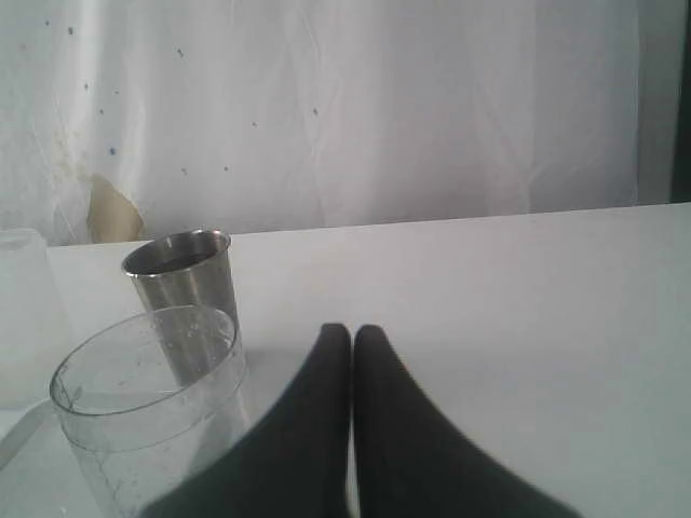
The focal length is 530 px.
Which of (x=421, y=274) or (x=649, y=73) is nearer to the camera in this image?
(x=421, y=274)

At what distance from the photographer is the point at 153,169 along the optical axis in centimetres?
93.6

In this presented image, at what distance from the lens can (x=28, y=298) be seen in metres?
0.478

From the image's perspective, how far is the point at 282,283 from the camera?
0.656 m

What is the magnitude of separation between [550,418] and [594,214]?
0.419 m

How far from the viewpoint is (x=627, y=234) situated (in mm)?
634

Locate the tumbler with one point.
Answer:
(185, 298)

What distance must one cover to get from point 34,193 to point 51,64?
24.6 centimetres

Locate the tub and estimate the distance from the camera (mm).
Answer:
(22, 314), 473 mm

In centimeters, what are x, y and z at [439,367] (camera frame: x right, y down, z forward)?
(7.9, 10.9, 44.2)

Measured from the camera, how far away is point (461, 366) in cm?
43.9

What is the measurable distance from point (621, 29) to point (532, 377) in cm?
56.9

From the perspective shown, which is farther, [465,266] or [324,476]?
[465,266]

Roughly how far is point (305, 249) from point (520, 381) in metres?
0.405

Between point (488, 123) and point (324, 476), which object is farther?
point (488, 123)

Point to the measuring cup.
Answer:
[146,422]

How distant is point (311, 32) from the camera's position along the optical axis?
2.637 ft

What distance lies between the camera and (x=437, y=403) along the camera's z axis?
1.313ft

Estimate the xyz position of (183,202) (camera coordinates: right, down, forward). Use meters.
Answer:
(-0.287, -0.061, 0.950)

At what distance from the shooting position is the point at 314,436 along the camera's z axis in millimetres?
74
